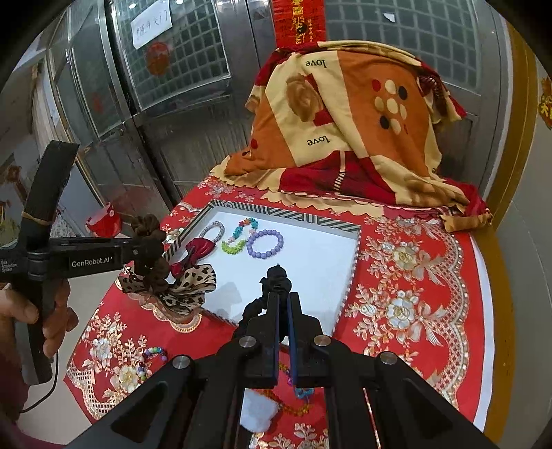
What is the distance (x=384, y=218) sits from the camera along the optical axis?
0.40 meters

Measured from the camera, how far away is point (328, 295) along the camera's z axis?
1.022 ft

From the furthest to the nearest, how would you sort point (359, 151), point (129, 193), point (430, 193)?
point (129, 193) → point (359, 151) → point (430, 193)

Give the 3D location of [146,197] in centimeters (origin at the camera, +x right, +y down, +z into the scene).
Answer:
(-100.0, -36.5, 136.7)

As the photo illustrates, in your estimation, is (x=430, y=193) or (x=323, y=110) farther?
(x=323, y=110)

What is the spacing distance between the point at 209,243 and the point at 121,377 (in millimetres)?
322

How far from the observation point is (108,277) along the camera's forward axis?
5.152 feet

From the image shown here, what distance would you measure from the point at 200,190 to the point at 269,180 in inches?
8.34

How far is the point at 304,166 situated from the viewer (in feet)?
1.71

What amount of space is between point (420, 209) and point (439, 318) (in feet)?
0.83

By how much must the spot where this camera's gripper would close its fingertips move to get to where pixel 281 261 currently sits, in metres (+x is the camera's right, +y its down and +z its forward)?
(0.003, -0.008, 0.238)

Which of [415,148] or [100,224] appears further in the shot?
[100,224]

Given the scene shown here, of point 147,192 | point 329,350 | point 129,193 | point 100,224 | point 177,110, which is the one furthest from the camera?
point 100,224

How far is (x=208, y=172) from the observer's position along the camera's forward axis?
1.01 m

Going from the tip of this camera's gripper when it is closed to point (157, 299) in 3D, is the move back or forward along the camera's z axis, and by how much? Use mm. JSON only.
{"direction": "forward", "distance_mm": 80}

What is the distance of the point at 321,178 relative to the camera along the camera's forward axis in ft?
1.56

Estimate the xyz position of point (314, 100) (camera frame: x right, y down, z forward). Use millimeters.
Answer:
(93, -374, 453)

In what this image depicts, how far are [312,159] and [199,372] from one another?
535 millimetres

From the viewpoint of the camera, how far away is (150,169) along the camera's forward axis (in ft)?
3.59

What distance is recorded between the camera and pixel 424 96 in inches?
13.92

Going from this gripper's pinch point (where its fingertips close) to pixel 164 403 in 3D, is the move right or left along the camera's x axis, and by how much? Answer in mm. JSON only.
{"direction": "left", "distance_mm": 36}

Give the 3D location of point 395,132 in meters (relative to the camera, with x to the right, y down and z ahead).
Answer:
(0.283, -0.272, 0.406)

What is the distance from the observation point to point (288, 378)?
9.47 inches

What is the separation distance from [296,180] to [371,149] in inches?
7.74

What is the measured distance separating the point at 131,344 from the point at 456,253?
25.28 inches

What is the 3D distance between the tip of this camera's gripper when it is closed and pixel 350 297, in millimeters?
212

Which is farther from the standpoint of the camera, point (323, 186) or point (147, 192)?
point (147, 192)
